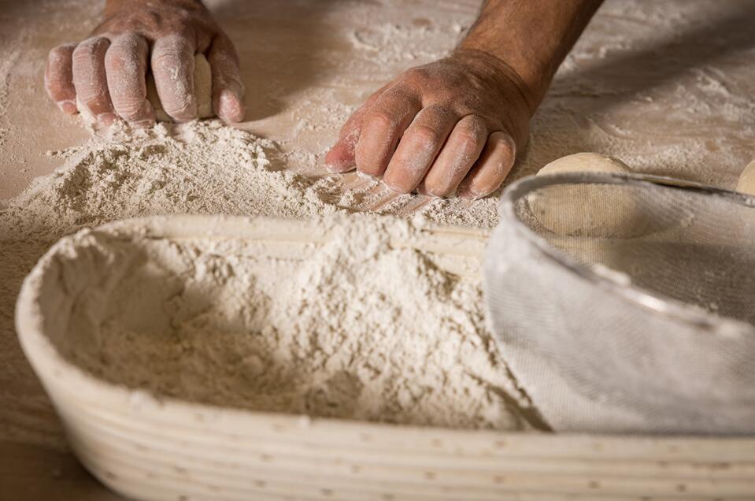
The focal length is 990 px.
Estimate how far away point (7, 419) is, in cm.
58.3
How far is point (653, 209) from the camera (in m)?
0.608
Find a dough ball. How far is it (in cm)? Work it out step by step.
Location: (590, 202)
Opposite edges: (530, 195), (649, 219)
Size in the image = √((649 − 530)² + (219 − 195)²) = 121 px
Actual size ≈ 7.5 cm
Depth = focal length × actual size / size in the image = 990 × 7.5 / 121 = 61.4 cm
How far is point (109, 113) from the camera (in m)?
0.796
